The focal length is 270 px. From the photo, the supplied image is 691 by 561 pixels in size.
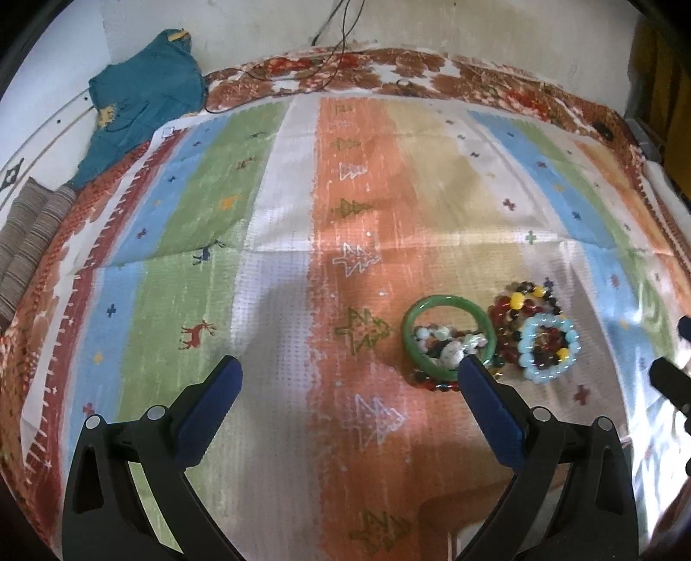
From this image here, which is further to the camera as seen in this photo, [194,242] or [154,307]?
[194,242]

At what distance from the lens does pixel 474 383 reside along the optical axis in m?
0.093

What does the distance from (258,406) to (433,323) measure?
0.146 metres

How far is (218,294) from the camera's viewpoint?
21.1cm

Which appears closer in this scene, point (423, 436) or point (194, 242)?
point (423, 436)

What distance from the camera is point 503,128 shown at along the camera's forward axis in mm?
412

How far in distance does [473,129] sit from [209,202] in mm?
450

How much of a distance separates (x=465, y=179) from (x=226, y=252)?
29.1 cm

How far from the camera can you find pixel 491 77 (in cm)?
52.4

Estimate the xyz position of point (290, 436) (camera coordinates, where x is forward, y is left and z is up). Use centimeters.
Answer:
(15.1, 3.9, -10.0)

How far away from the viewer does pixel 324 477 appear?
13.5 cm

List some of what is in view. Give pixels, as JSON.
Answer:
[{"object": "light blue bead bracelet", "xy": [547, 348]}, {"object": "green bangle", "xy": [447, 330]}, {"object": "teal garment", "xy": [143, 104]}]

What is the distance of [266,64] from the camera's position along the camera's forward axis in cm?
56.5

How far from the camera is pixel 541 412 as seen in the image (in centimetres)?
6.1

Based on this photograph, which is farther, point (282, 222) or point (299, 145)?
point (299, 145)

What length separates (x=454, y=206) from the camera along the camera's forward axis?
267 mm

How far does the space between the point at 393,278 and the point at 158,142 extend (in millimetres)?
600

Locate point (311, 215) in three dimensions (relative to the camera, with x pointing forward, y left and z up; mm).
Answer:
(262, 39, 71)
